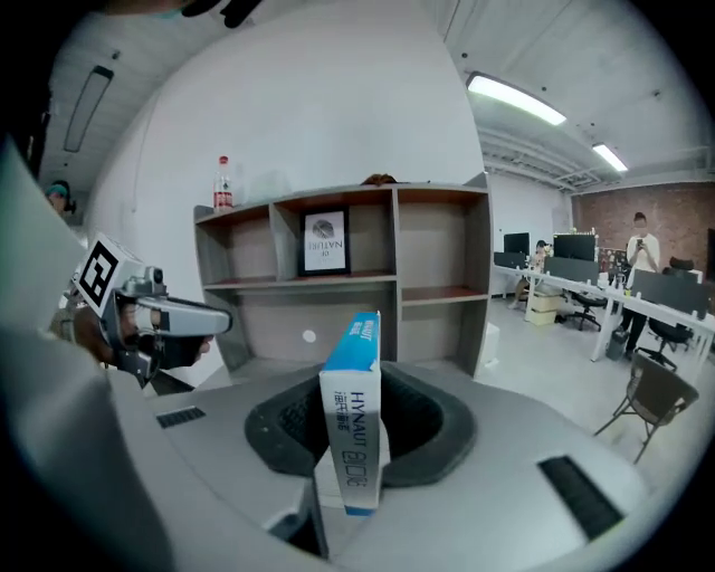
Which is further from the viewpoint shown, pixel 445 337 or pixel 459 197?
pixel 445 337

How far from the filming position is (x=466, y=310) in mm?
520

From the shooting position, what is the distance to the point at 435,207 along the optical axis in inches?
19.11

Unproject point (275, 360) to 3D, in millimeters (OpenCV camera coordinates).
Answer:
(-363, 328, 632)

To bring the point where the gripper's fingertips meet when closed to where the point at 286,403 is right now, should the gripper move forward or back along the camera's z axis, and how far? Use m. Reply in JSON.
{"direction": "back", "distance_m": 0.052}

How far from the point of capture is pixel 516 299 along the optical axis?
2696 mm

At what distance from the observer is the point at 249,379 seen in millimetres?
507

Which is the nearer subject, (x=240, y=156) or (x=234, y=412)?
(x=234, y=412)

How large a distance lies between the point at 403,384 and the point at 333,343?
57.3 centimetres

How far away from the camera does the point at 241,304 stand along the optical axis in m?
0.593

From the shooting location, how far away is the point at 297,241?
50.5 centimetres

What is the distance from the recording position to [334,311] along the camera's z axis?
1.889ft

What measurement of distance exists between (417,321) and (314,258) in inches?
15.81

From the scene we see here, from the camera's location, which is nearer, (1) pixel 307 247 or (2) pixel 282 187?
(2) pixel 282 187

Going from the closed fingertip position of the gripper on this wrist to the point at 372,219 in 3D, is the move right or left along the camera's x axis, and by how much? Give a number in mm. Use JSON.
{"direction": "right", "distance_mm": 42}

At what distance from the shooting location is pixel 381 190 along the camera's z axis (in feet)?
1.239

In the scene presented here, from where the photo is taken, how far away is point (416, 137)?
445mm

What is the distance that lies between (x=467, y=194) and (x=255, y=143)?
29.63 inches

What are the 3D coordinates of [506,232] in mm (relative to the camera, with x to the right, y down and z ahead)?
(3106, -1065, 2881)

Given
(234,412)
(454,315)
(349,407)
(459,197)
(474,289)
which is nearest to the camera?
(234,412)

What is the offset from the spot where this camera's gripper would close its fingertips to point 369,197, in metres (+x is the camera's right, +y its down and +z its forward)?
(0.028, -0.282, 0.316)

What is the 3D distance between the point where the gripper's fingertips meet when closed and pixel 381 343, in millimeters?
517

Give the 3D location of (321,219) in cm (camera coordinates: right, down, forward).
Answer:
(-12.5, -19.7, 50.1)

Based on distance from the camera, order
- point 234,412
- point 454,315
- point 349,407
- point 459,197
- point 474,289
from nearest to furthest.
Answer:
point 234,412
point 349,407
point 459,197
point 474,289
point 454,315

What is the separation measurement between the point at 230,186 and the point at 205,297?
40.1 cm

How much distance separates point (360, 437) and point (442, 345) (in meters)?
0.613

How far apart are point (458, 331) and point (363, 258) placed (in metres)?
0.436
